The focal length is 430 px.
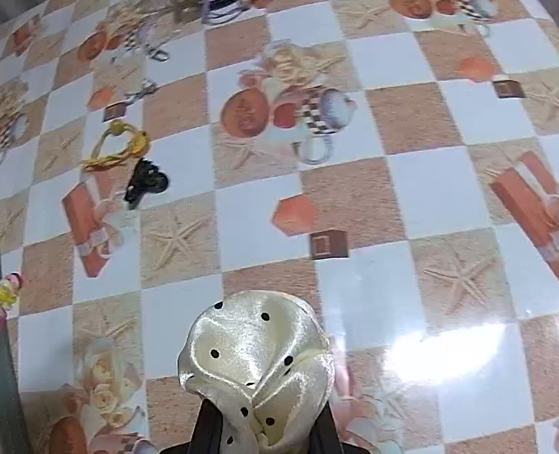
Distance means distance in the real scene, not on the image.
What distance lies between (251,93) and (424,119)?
0.142 m

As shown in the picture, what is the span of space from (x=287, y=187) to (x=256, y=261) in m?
0.059

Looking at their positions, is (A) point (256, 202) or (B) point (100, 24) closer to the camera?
(A) point (256, 202)

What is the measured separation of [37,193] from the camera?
36.4cm

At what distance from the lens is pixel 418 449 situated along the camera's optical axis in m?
0.220

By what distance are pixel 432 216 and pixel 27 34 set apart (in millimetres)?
588

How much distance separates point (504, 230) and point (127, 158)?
30.0 cm

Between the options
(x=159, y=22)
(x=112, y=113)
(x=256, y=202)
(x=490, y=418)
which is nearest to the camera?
(x=490, y=418)

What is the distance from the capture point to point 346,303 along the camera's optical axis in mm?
266

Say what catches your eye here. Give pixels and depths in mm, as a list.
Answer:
- cream polka-dot scrunchie [256,350]: 120 mm
- checked tablecloth [414,109]: 315 mm

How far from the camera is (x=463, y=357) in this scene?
0.237 meters

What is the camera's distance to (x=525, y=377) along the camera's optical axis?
223mm

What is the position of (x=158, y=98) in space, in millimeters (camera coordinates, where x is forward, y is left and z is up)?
(375, 109, 122)

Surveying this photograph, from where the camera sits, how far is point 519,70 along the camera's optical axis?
31.0 centimetres

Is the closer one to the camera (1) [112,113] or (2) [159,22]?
(1) [112,113]

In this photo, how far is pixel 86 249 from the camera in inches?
12.77

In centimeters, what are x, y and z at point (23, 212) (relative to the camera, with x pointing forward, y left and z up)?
(36.0, 24.2, 2.3)

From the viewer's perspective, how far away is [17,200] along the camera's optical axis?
368 millimetres
